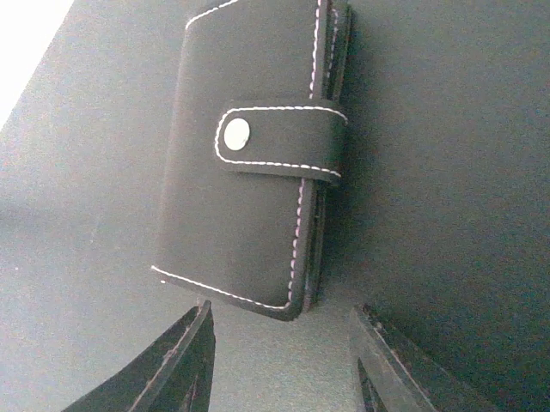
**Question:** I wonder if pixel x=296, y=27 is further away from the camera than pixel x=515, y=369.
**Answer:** yes

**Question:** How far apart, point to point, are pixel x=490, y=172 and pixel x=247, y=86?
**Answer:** 7.4 cm

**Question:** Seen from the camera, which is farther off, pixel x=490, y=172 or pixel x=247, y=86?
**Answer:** pixel x=247, y=86

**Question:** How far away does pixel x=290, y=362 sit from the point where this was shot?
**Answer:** 11.4 cm

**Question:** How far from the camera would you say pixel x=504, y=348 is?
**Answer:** 7.7 cm

